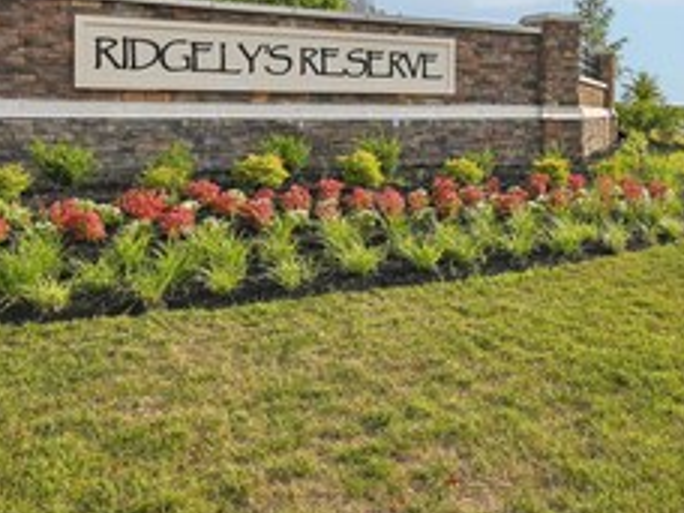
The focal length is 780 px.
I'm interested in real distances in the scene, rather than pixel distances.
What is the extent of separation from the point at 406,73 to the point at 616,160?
14.2ft

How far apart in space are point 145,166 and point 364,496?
7.48 m

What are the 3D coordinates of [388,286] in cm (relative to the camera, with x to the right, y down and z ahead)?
(45, 21, 682)

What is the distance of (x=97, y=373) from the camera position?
16.5ft

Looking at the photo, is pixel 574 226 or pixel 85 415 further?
pixel 574 226

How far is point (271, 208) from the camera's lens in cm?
830

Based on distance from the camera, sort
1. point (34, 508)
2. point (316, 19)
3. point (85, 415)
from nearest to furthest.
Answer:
point (34, 508) < point (85, 415) < point (316, 19)

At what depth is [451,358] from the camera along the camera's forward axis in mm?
5162

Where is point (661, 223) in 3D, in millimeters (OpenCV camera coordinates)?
(3766, -398, 8683)

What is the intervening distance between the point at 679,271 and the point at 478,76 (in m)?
5.94

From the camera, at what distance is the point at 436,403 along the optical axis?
451cm

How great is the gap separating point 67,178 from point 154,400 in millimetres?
5639

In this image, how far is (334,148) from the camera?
37.3ft

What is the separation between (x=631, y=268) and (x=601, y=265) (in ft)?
0.95

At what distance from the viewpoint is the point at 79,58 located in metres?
9.78

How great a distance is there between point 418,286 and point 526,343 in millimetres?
1593

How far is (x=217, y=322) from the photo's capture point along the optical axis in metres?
5.90

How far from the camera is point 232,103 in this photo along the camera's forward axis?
10699mm

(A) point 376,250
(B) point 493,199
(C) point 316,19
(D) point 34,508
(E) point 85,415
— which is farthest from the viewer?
(C) point 316,19

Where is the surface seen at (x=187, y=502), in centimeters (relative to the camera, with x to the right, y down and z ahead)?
(-60, 98, 363)

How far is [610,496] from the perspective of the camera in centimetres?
349

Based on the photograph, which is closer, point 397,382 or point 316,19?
point 397,382

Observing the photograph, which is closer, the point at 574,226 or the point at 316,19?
the point at 574,226
